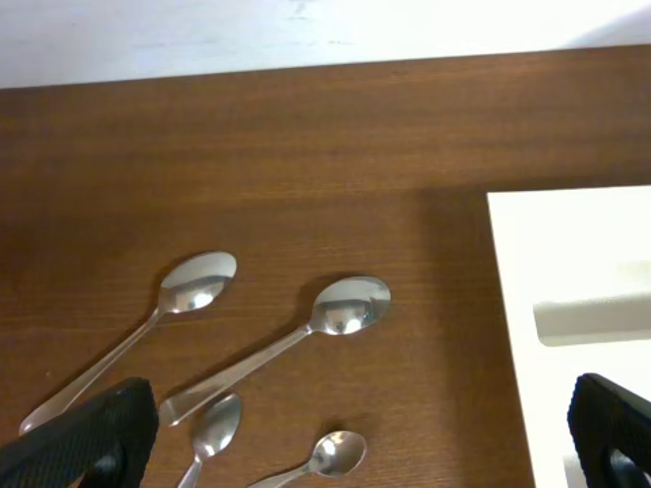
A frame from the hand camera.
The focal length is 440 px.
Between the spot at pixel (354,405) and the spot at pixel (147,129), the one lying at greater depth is the spot at pixel (147,129).
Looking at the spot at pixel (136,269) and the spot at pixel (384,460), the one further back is the spot at pixel (136,269).
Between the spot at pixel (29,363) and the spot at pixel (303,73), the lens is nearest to the spot at pixel (29,363).
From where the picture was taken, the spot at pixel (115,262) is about 37.6 centimetres away.
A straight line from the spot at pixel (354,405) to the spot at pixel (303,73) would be 31.6 centimetres long.
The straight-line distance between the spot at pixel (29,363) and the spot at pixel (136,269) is 10.0 centimetres.
